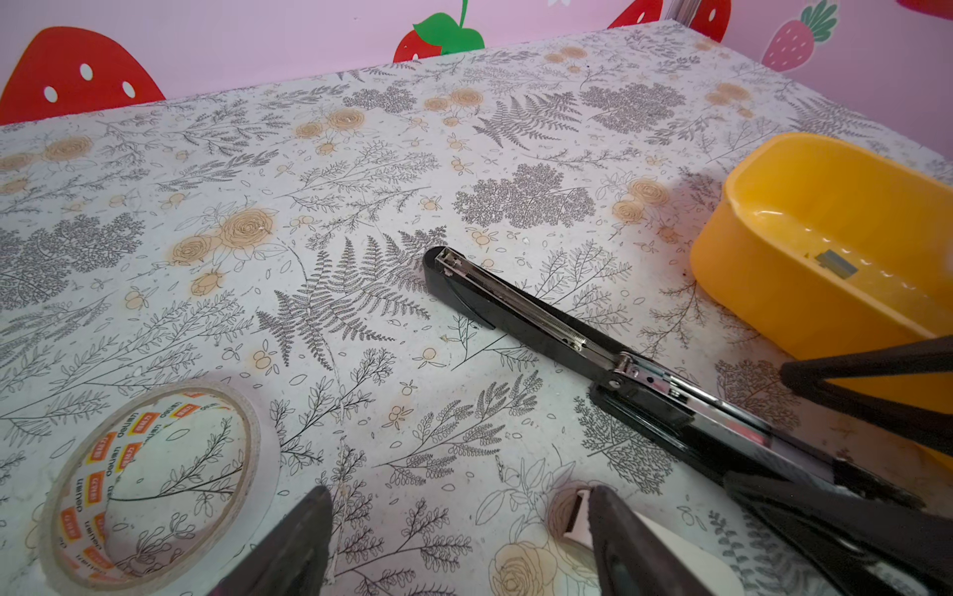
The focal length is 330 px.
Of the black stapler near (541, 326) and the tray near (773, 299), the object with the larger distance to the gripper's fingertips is the tray.
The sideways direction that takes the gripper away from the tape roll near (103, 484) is right.
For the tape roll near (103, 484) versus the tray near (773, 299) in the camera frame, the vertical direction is down.
